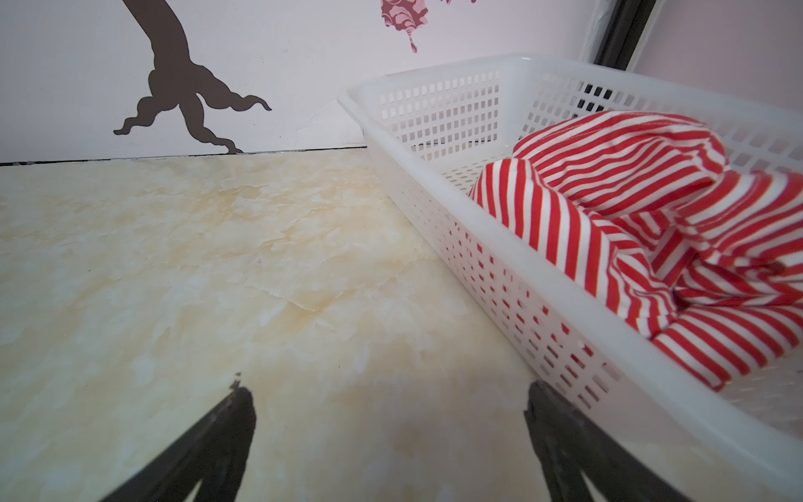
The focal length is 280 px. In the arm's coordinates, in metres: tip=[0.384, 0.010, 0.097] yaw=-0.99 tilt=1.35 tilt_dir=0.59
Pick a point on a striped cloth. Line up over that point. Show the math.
Striped cloth: pixel (676, 236)
Going straight down, the gripper lands at: (396, 474)
Gap right in the picture ≈ 0.166 m
Gap up in the picture ≈ 0.084 m
Picture right, in the arm's axes = (cos(yaw), sin(yaw)) = (cos(-0.99), sin(-0.99)) = (0.549, -0.836)
Picture up, in the arm's axes = (-sin(yaw), cos(yaw)) = (0.836, 0.549)
Move = gap right × picture right + gap up × picture up = 0.166 × (0.549, -0.836) + 0.084 × (0.836, 0.549) = (0.161, -0.093) m
New position = tip + move = (0.384, 0.010) + (0.161, -0.093) = (0.545, -0.083) m
Distance to move = √(0.161² + (-0.093)²) = 0.186 m
Already lined up (within 0.02 m)? 0.186 ≥ 0.02, so no
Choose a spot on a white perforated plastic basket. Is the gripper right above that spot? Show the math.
White perforated plastic basket: pixel (444, 119)
Going straight down, the gripper lands at: (396, 474)
Gap right in the picture ≈ 0.068 m
Gap up in the picture ≈ 0.307 m
Picture right, in the arm's axes = (cos(yaw), sin(yaw)) = (cos(-0.99), sin(-0.99)) = (0.549, -0.836)
Picture up, in the arm's axes = (-sin(yaw), cos(yaw)) = (0.836, 0.549)
Move = gap right × picture right + gap up × picture up = 0.068 × (0.549, -0.836) + 0.307 × (0.836, 0.549) = (0.294, 0.112) m
New position = tip + move = (0.384, 0.010) + (0.294, 0.112) = (0.678, 0.122) m
Distance to move = √(0.294² + 0.112²) = 0.315 m
Lined up (within 0.02 m)? 0.315 ≥ 0.02, so no
